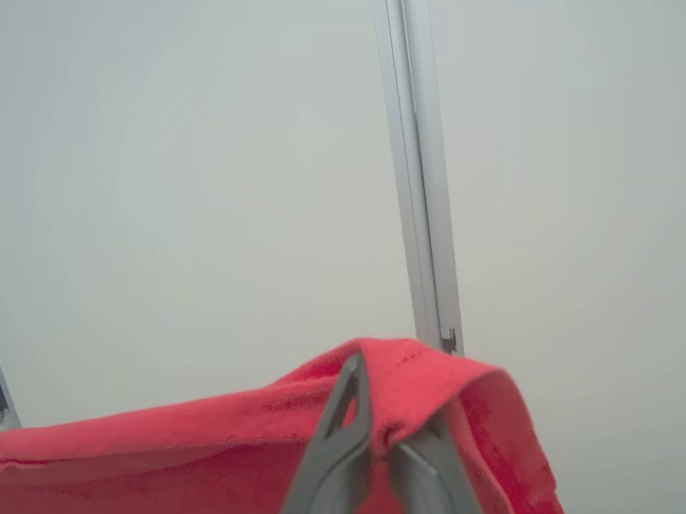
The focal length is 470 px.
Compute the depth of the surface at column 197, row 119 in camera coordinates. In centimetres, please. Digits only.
75.8
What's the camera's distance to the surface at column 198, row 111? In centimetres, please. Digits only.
75.4
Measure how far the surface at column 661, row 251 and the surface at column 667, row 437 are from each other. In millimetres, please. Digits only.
243
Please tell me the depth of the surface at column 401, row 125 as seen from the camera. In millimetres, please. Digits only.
637
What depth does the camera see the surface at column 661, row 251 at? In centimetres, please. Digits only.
53.0
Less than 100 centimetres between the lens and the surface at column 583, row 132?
Yes.
